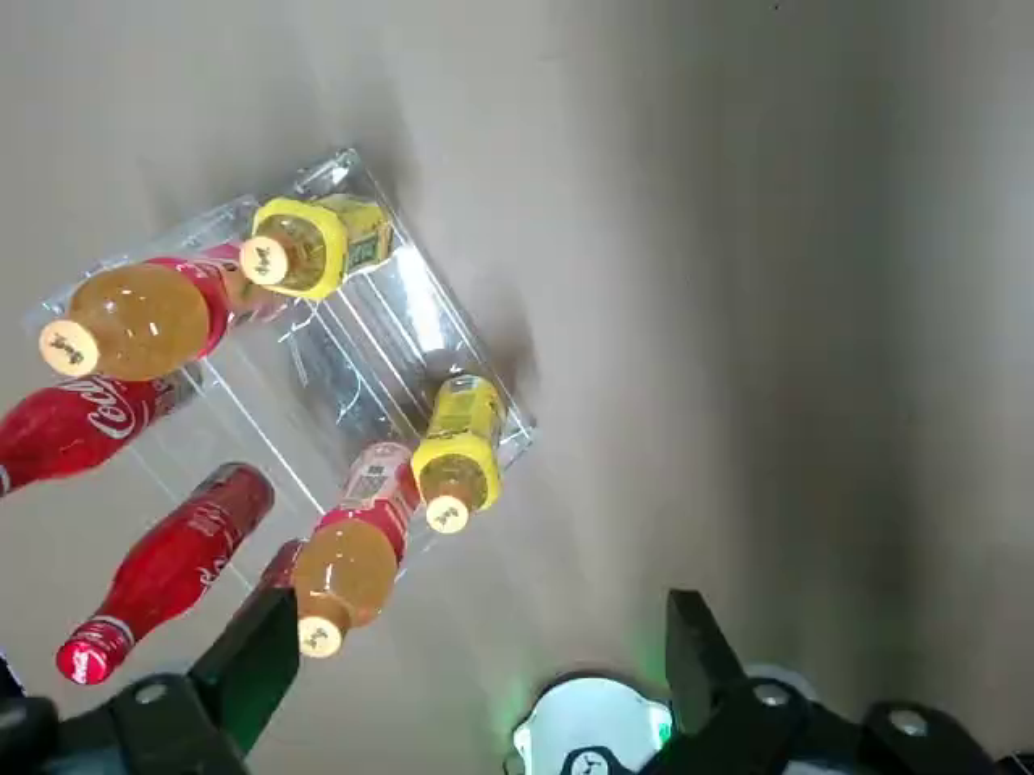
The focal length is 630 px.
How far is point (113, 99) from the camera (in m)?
0.537
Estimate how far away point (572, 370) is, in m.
0.610
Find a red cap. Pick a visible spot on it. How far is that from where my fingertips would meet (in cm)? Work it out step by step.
Where the fingertips would meet: at (486, 600), depth ≈ 15.6 cm
Red cap: at (99, 645), depth ≈ 31.7 cm
Forward = object depth − fingertip depth = 31.7 − 15.6 = 16.1 cm
Right of the fingertips ≈ -20.7 cm
Down from the fingertips ≈ 7.6 cm
Straight-line distance = √(forward² + right² + down²) = √(16.1² + (-20.7)² + 7.6²) = 27.3 cm
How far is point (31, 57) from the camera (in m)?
0.528
